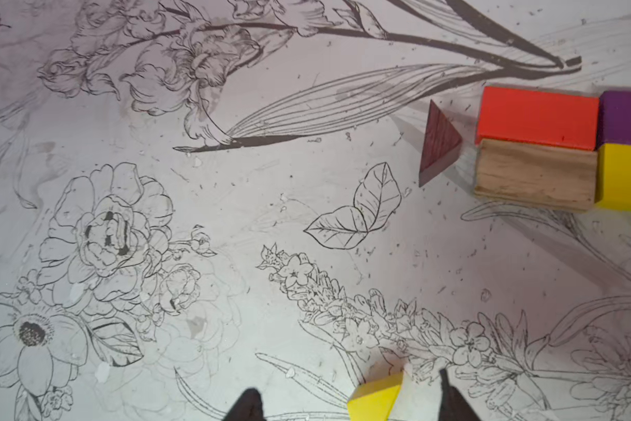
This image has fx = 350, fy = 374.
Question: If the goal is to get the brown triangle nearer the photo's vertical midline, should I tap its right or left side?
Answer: right

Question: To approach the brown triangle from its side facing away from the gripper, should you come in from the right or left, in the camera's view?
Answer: right

